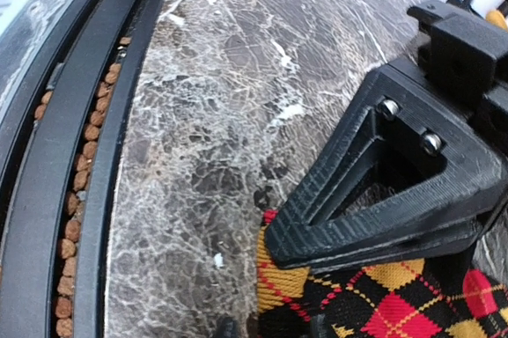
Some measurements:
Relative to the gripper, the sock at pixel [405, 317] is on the right.
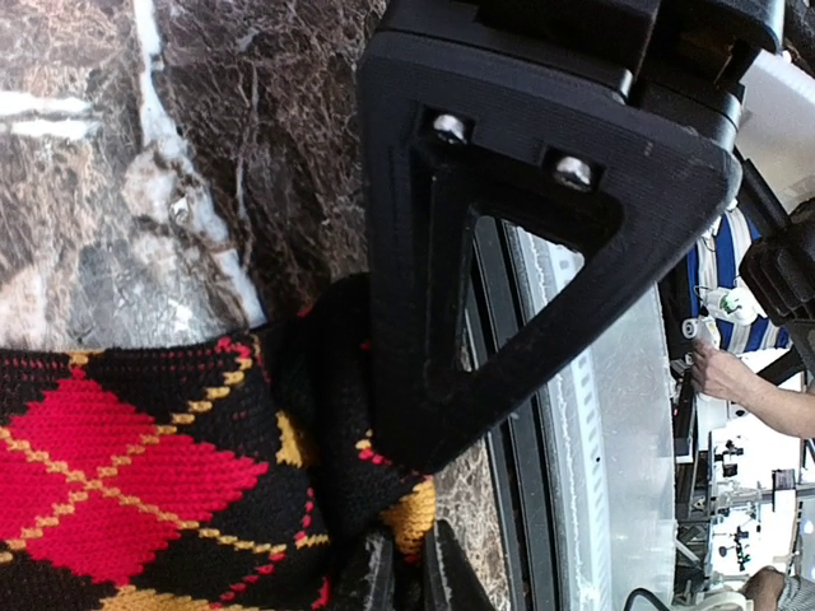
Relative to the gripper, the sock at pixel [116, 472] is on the left.
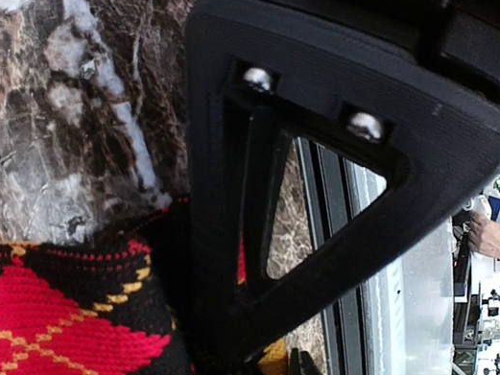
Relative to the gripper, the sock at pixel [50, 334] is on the left.
